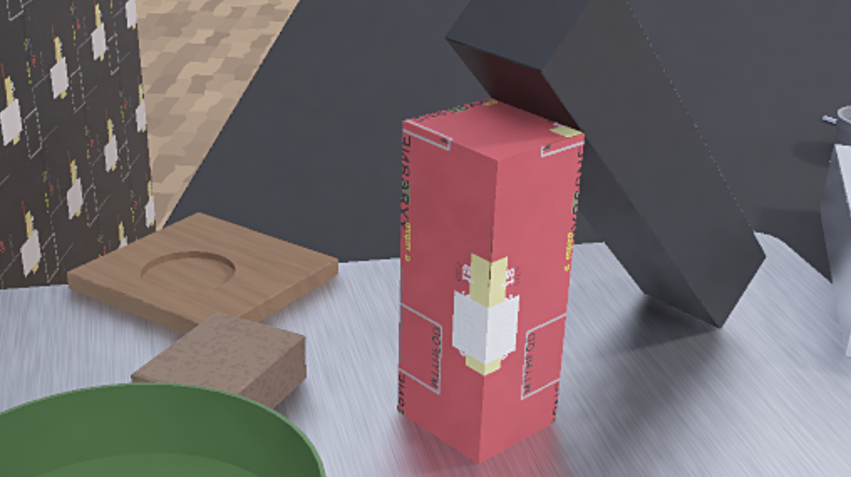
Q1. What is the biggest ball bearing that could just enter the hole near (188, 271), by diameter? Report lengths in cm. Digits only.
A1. 4.0

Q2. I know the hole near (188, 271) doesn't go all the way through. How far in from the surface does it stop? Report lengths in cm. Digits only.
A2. 0.3

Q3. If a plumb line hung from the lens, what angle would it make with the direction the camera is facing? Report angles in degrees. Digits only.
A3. 65

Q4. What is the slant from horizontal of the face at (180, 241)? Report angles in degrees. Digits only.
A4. 0

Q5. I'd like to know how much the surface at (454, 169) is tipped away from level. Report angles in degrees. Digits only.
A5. 90

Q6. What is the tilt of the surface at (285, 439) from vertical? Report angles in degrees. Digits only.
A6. 6

